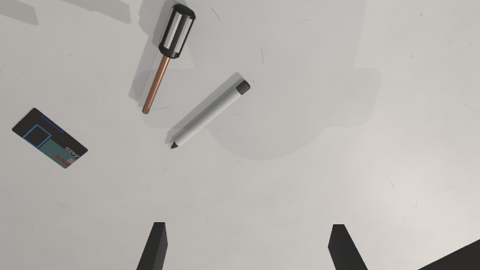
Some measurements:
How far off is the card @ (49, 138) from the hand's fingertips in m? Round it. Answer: about 0.38 meters
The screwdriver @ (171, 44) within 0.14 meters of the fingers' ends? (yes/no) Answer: no
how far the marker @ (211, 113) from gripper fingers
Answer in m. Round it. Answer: about 0.27 meters
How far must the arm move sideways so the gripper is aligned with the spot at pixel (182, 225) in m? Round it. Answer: left by 0.09 meters
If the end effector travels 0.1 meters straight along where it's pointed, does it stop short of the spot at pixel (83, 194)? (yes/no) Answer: yes
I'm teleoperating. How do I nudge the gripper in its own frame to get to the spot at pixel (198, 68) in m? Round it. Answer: left by 0.05 meters, then up by 0.01 meters, then forward by 0.27 meters
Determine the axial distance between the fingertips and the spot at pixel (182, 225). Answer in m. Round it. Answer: about 0.29 meters
